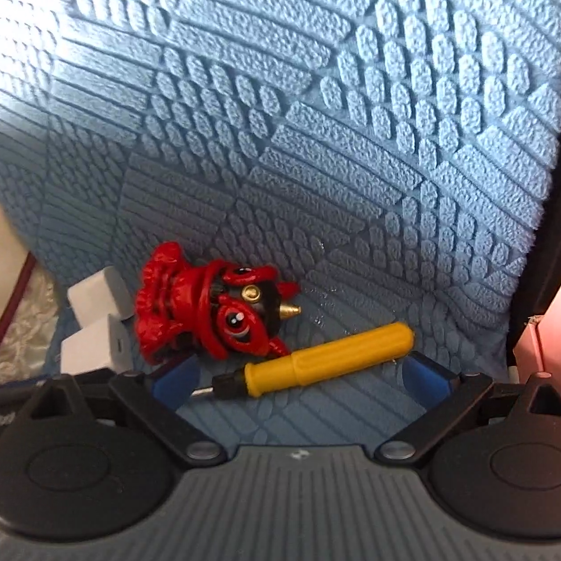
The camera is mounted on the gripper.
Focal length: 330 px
For this image, determine the depth of the screwdriver near (x=323, y=357). Give it in millimetres. About 167 mm
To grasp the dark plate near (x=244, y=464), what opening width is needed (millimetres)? Not in the image
